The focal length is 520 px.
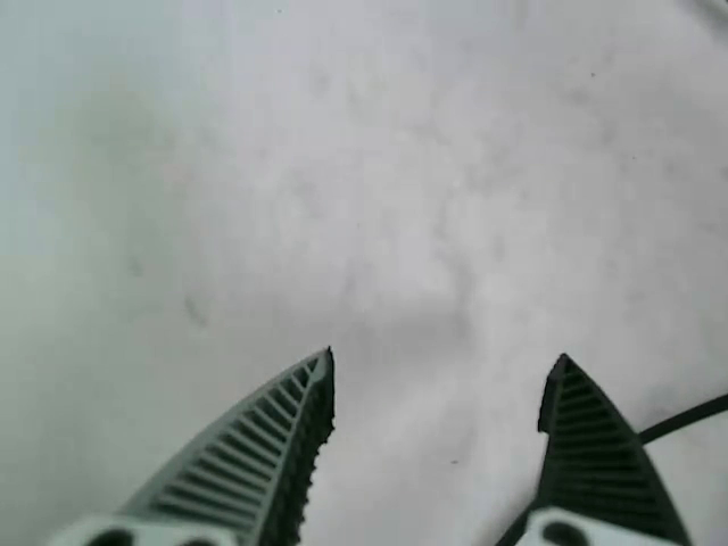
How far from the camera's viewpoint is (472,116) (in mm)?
138

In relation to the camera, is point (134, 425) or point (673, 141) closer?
point (673, 141)

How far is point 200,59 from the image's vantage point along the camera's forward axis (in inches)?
5.87

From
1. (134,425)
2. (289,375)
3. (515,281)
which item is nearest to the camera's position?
(289,375)

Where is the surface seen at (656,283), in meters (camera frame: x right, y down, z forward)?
(0.078, 0.004, 0.132)

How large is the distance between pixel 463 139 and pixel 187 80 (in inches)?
3.18

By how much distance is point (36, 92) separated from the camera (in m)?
0.159

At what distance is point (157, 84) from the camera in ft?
0.500

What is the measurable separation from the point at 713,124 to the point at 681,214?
2.3cm

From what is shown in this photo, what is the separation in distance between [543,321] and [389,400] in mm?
46

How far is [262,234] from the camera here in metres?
0.148

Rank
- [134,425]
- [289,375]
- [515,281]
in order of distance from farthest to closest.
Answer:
[134,425] > [515,281] > [289,375]

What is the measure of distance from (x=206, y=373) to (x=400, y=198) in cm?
7.6

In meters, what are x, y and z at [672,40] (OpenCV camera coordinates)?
(0.080, -0.057, 0.130)

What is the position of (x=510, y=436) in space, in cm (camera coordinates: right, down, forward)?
(4.2, 4.5, 13.9)

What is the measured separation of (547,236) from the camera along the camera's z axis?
0.136 meters

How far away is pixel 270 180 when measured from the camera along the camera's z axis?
5.79 inches

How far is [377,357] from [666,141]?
93 mm

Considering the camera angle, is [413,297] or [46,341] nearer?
[413,297]

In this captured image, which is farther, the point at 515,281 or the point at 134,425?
the point at 134,425

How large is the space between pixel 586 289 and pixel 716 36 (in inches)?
2.77

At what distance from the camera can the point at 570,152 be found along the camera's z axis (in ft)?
0.441

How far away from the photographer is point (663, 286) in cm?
13.2
